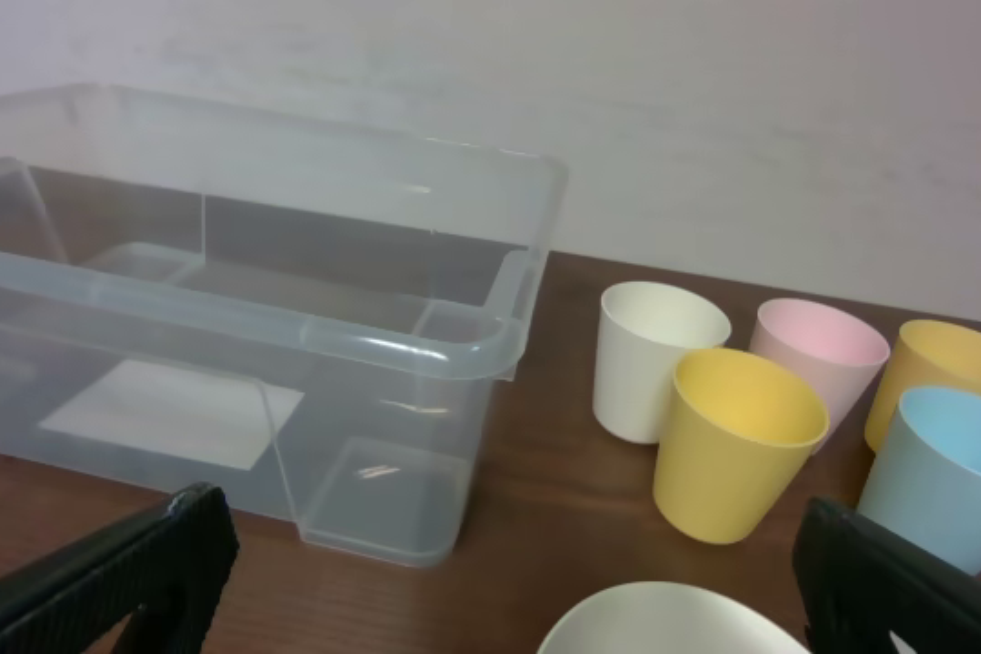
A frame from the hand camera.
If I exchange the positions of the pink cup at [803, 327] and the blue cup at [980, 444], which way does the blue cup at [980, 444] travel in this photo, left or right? Left
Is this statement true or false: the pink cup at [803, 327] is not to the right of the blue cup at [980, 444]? True
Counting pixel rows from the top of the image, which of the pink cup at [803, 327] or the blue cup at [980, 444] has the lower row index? The pink cup
